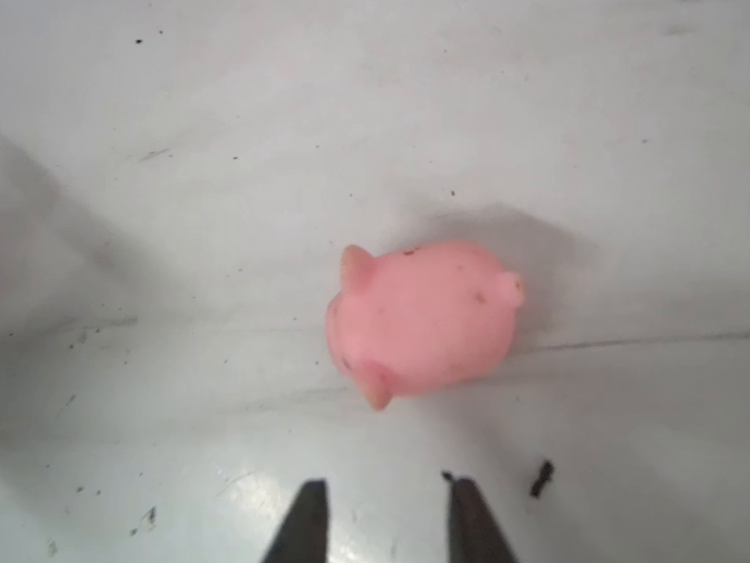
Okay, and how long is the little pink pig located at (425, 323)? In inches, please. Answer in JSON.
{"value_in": 1.7}

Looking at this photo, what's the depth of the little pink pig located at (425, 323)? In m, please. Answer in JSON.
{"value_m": 0.110}

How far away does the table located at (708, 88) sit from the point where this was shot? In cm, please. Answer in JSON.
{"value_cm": 12.2}

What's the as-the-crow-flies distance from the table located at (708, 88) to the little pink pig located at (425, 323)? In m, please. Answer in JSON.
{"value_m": 0.083}

